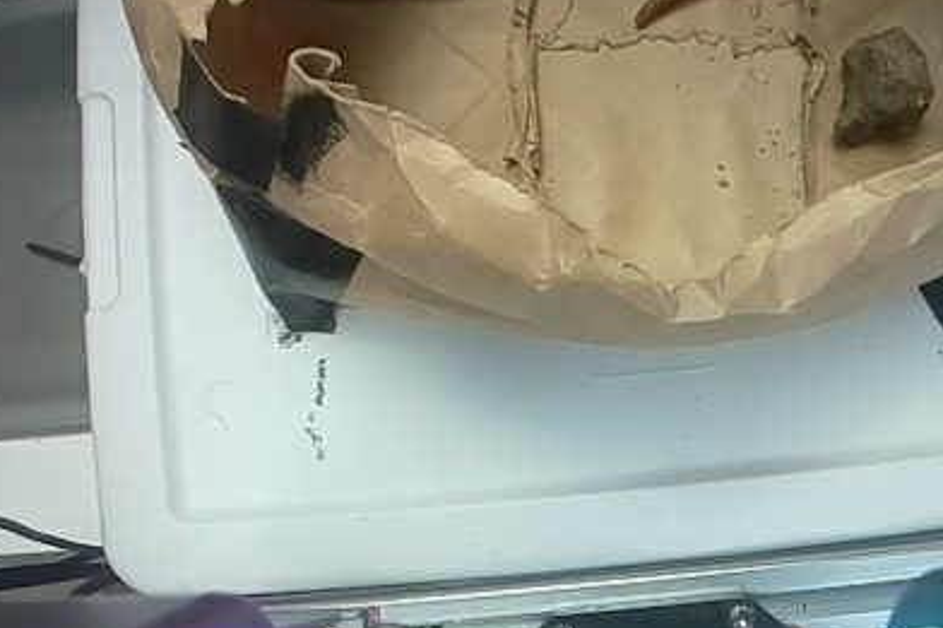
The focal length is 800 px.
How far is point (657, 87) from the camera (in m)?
0.293
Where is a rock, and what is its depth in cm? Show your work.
Pixel: (886, 87)
Edge pixels: (885, 30), (885, 140)
Size in the image = 140 - 30 = 110 px
True size ≈ 3.8 cm
Depth = focal length * true size / size in the image = 800 * 3.8 / 110 = 27.6 cm
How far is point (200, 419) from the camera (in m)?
0.284
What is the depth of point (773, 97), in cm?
29.2
